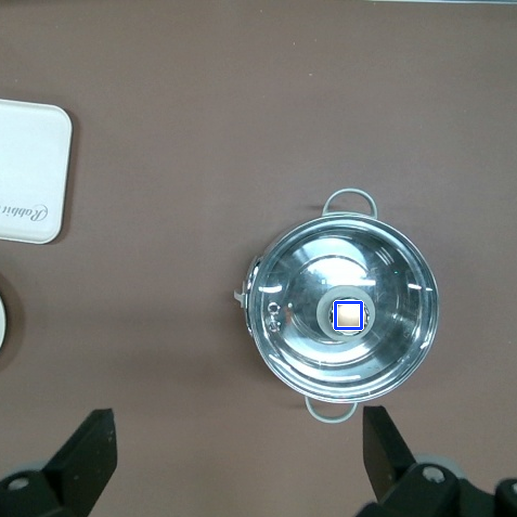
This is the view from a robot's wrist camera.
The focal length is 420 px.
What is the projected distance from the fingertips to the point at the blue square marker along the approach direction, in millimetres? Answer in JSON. {"result_mm": 320}
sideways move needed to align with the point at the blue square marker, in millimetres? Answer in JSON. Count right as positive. {"right_mm": 108}
